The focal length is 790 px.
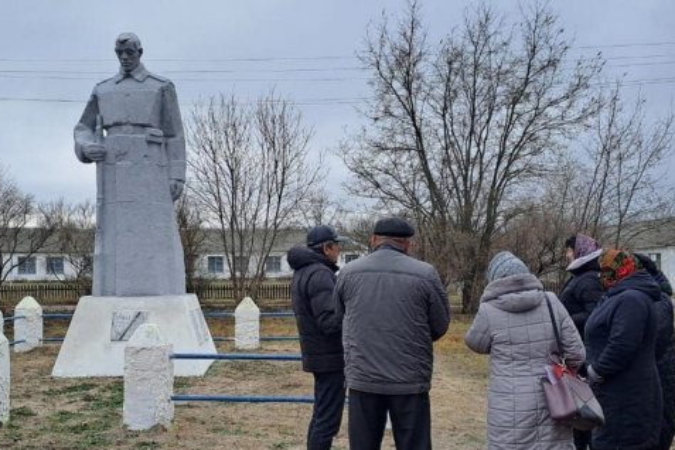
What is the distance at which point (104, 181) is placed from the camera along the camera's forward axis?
10.7 m

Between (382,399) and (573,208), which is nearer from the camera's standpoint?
(382,399)

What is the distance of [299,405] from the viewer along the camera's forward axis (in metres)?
9.23

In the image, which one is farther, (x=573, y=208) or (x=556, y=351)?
(x=573, y=208)

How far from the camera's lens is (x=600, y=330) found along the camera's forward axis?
15.9ft

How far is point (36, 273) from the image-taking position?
161 feet

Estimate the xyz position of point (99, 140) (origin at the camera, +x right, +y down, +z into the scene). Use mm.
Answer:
(-3271, -1156, 10760)

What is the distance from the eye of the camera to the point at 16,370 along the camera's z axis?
38.0ft

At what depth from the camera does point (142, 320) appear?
1023cm

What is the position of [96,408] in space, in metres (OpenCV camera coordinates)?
(-2.62, 2.00, 8.41)

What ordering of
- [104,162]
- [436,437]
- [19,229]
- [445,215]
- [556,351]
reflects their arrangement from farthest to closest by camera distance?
[19,229] > [445,215] > [104,162] > [436,437] > [556,351]

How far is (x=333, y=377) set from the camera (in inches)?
209

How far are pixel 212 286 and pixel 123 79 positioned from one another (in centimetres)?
1834

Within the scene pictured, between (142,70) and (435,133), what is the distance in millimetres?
14866

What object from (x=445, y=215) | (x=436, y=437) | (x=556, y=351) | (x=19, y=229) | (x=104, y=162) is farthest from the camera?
(x=19, y=229)

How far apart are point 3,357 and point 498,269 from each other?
5.33 meters

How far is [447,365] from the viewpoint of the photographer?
1429 cm

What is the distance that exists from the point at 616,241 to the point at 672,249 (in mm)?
23672

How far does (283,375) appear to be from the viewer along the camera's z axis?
38.0 feet

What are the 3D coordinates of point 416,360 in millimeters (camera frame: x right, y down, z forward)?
(430, 736, 4276)

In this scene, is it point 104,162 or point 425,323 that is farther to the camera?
point 104,162

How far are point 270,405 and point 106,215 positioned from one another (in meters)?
3.60

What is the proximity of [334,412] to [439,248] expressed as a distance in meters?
18.2
